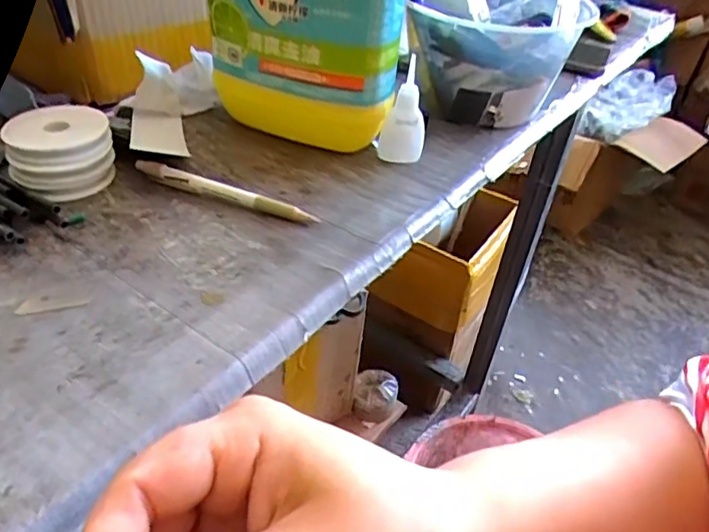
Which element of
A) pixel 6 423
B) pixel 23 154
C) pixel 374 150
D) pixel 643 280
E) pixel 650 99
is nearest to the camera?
pixel 6 423

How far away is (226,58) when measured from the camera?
1.445ft

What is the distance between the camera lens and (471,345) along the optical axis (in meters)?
1.150

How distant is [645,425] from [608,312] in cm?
153.9

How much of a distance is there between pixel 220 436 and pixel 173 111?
1.246 feet

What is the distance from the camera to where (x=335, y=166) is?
44.4cm

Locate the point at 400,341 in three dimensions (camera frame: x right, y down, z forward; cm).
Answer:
(9.8, 16.1, 123.8)

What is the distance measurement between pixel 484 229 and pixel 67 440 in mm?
1164

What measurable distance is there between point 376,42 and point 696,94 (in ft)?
8.048

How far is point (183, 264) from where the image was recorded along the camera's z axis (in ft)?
1.115

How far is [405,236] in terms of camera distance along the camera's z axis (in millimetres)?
384

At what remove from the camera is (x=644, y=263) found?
1913mm

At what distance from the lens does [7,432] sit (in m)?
0.246

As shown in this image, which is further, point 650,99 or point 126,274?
point 650,99

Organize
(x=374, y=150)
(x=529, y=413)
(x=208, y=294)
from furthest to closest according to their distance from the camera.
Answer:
1. (x=529, y=413)
2. (x=374, y=150)
3. (x=208, y=294)

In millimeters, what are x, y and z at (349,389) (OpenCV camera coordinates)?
(-9, 217, 1018)

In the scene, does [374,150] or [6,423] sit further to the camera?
[374,150]

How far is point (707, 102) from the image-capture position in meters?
2.342

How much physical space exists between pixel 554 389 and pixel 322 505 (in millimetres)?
1339

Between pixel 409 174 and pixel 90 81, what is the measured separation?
27.2 cm

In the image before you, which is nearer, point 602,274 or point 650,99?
point 602,274

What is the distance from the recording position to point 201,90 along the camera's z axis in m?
0.489

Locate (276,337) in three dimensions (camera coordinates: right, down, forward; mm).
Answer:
(-41, 37, 304)
